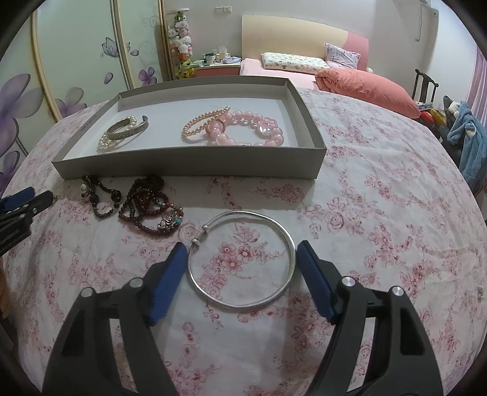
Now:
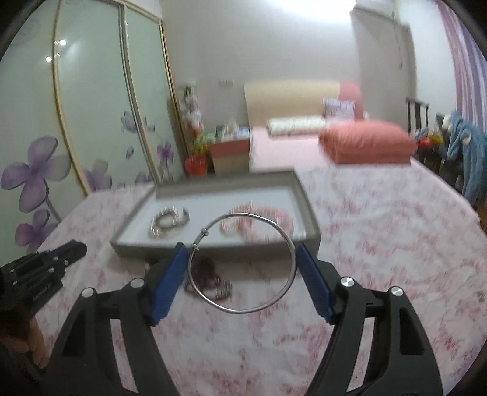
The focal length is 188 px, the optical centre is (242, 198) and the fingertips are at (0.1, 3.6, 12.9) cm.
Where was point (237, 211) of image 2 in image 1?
[209, 115]
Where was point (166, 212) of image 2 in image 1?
[122, 121]
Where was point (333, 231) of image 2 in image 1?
[337, 156]
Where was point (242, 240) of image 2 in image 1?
[208, 144]
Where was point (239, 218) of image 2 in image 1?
[209, 120]
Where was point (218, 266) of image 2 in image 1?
[168, 183]
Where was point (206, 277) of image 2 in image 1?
[149, 198]
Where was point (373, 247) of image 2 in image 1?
[386, 188]
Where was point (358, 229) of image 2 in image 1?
[368, 162]
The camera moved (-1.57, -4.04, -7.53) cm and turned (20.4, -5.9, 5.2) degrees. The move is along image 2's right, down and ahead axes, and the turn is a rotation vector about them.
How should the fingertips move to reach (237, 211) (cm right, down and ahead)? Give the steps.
Same point in image 1: (209, 115)
Lens distortion: too large to triangulate
Estimated depth ≈ 33.2 cm
Right of the camera = (x - centre x) · depth / focal length = (237 - 242) · 33.2 / 188 = -0.9 cm
Down from the camera = (y - centre y) · depth / focal length = (211 - 198) · 33.2 / 188 = 2.3 cm
From the fingertips = (right, down, depth) - fingertips = (-0.9, 2.3, 33.2) - (0.1, 3.6, 12.9) = (-1.0, -1.3, 20.3) cm
Between the fingers? no
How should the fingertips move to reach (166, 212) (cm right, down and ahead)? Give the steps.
Same point in image 1: (122, 121)
Lens distortion: too large to triangulate
Estimated depth ≈ 35.0 cm
Right of the camera ≈ -15.1 cm
Down from the camera ≈ 2.8 cm
From the fingertips = (right, down, depth) - fingertips = (-15.1, 2.8, 35.0) - (0.1, 3.6, 12.9) = (-15.2, -0.8, 22.1) cm
Between the fingers? no
